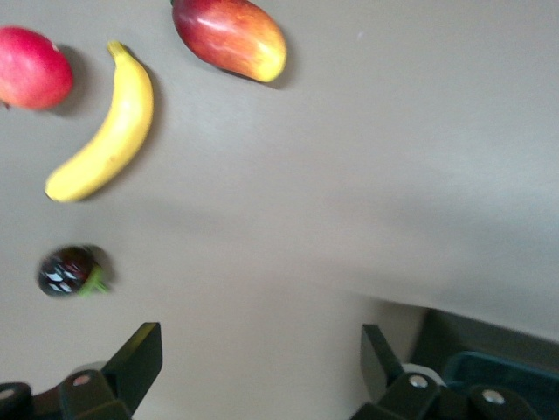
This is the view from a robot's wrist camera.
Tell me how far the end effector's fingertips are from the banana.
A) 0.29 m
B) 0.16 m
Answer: A)
